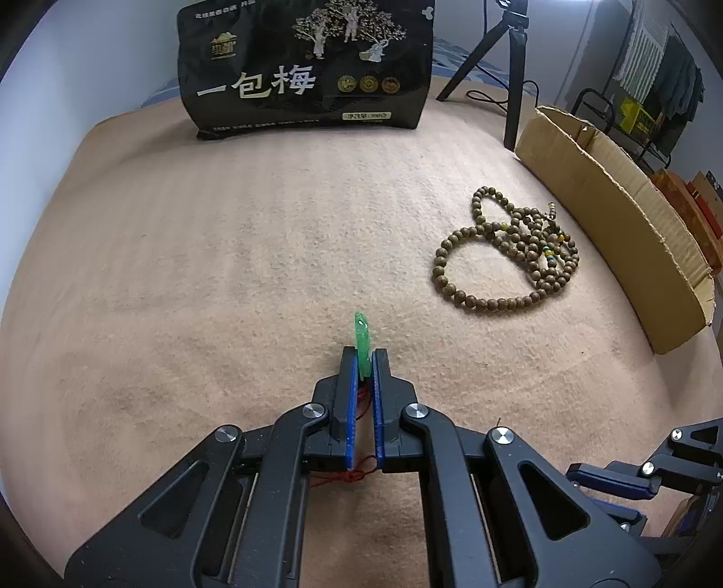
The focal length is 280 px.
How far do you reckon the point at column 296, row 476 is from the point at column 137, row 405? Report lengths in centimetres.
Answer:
I get 11.0cm.
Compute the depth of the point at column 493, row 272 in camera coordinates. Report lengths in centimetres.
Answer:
15.8cm from the camera.
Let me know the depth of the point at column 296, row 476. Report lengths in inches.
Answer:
The point at column 296, row 476 sits about 2.1in away.
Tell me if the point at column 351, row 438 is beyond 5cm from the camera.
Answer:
Yes
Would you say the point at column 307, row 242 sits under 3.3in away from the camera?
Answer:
No
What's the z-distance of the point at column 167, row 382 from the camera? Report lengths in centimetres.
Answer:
Roughly 10.8cm from the viewpoint.
